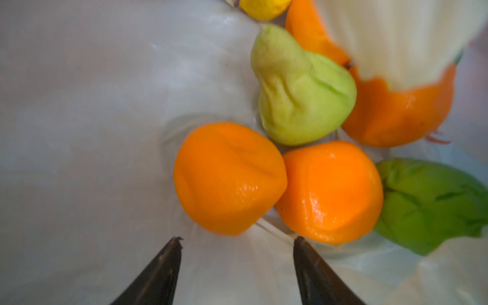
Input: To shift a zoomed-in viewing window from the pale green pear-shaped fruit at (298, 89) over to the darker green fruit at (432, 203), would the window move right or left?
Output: right
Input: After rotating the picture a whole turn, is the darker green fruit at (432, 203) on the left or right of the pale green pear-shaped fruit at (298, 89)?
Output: right
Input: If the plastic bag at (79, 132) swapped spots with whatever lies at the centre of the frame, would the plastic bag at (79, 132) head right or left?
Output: right
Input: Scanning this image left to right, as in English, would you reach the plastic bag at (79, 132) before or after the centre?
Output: before
